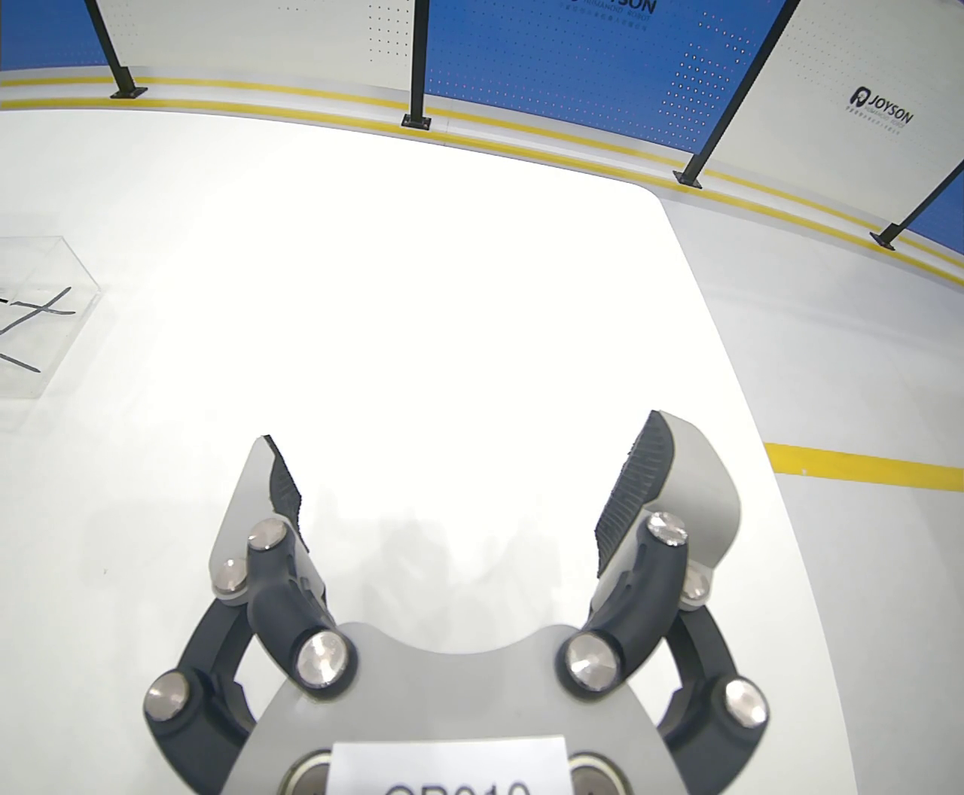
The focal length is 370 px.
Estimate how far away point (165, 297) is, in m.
0.246
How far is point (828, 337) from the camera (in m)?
1.449
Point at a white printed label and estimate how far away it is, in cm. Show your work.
Pixel: (530, 766)
Edge pixels: (330, 765), (568, 765)
Size in pixels = 568 - 330 = 238 px
Physical size: about 3.2 cm
Distance = focal length * physical size / size in pixels = 370 * 3.2 / 238 = 5.0 cm
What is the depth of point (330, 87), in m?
1.536
